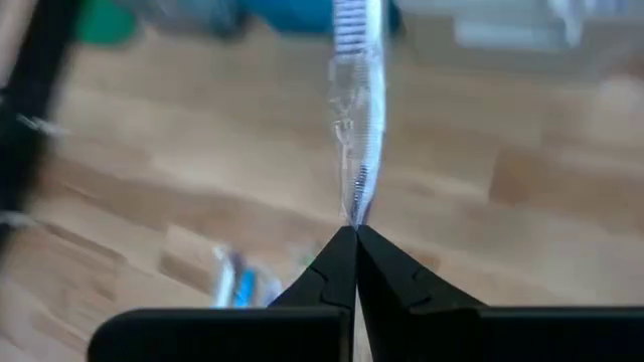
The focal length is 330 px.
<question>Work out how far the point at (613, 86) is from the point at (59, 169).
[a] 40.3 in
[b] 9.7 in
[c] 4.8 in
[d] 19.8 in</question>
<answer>d</answer>
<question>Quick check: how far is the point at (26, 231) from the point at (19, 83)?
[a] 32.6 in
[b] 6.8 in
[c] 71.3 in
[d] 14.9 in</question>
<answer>b</answer>
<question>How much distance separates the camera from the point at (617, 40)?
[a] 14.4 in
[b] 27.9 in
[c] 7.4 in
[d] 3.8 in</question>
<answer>c</answer>
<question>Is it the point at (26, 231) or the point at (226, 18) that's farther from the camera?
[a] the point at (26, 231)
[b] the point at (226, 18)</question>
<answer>a</answer>
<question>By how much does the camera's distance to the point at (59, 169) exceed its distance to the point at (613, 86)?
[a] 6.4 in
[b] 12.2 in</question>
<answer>a</answer>
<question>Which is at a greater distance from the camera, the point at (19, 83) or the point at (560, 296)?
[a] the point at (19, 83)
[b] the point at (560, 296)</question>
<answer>a</answer>
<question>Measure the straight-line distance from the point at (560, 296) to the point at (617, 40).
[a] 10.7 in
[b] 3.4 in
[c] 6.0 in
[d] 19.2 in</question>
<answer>c</answer>
